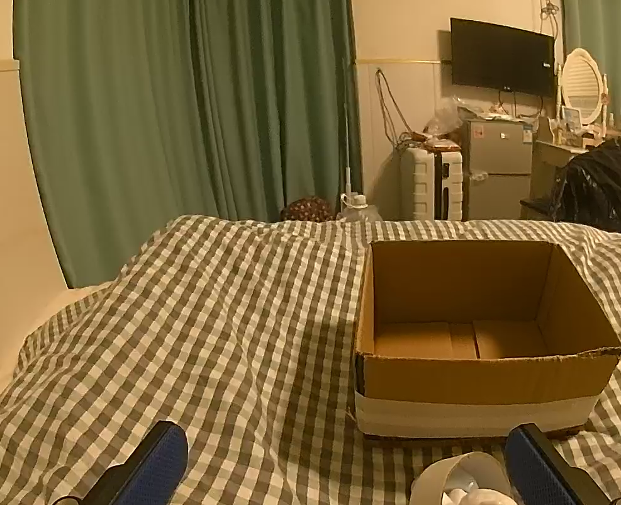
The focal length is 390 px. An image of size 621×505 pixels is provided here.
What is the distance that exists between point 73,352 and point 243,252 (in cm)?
26.0

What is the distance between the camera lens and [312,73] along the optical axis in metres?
2.228

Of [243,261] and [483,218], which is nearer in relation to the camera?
[243,261]

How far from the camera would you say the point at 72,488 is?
0.178 metres

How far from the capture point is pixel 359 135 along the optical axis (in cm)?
228.7

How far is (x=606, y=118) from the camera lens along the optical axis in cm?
202.1

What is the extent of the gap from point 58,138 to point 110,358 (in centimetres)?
85.5

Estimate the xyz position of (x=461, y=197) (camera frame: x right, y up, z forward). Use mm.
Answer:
(797, 315, 1959)

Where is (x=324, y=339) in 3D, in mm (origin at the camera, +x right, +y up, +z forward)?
(16, -98, 431)

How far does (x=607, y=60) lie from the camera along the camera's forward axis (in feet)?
6.221

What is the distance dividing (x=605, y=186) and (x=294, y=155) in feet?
5.862

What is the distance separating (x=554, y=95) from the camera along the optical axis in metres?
2.050

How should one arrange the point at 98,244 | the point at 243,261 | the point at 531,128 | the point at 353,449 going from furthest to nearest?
the point at 531,128, the point at 98,244, the point at 243,261, the point at 353,449

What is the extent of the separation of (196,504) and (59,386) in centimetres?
14.3

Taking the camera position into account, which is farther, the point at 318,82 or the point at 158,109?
the point at 318,82

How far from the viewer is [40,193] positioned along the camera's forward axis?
0.752 meters

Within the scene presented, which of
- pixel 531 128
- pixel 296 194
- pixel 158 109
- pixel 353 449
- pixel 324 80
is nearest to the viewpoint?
pixel 353 449

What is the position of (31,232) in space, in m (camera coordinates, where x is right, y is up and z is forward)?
(-0.600, 0.070, 0.679)

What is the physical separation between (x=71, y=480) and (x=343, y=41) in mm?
2421

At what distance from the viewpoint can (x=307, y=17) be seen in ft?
6.835

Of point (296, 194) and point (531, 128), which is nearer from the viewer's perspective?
point (531, 128)

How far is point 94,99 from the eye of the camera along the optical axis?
1018 mm

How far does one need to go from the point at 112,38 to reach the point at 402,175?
1705 millimetres
